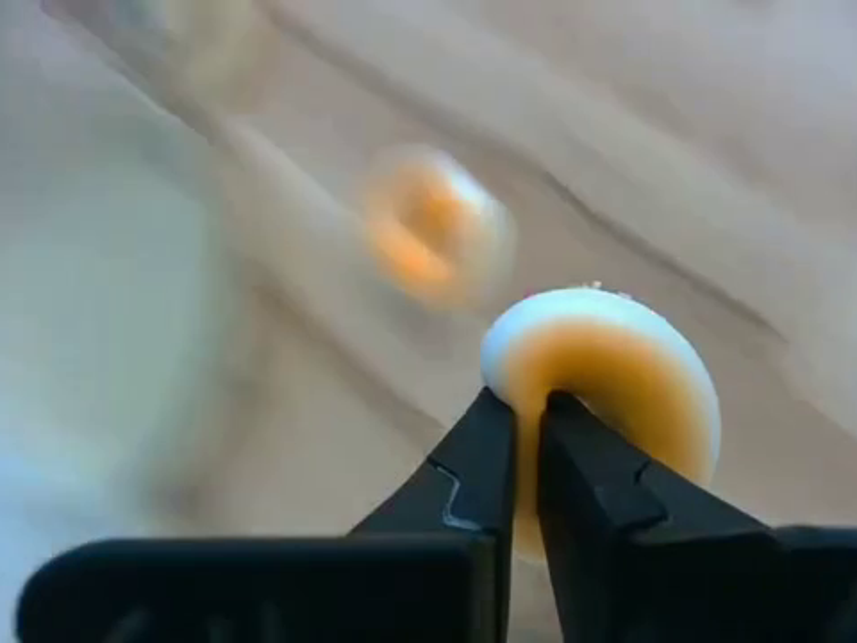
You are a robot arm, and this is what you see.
Input: For a 6 cm opening, is the yellow-iced donut located at (438, 224) narrow enough? Write 1 for yes and 0 for no.
Output: 1
Input: How far back from the lens is the yellow-iced donut located at (438, 224) in centimetres?
Output: 21.0 cm
